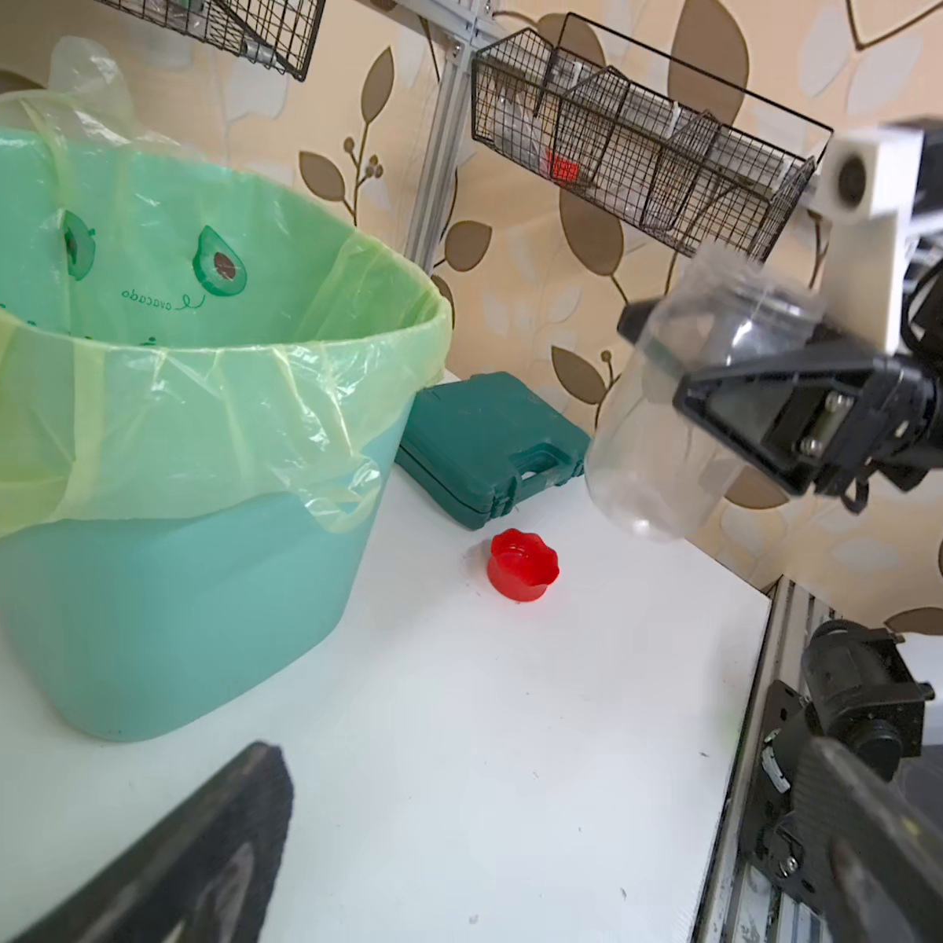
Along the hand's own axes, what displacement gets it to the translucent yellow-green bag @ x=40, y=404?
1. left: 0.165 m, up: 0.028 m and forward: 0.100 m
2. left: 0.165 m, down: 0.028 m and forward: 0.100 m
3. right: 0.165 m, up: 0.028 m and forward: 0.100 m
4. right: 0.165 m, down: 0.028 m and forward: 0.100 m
1
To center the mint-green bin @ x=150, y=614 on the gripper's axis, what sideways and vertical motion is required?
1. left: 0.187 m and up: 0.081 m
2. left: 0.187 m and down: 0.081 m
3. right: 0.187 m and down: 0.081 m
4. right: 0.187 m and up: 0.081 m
2
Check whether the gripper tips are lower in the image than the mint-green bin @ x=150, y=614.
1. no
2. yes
2
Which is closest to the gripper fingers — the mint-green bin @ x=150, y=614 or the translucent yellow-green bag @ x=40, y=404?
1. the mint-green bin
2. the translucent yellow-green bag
2
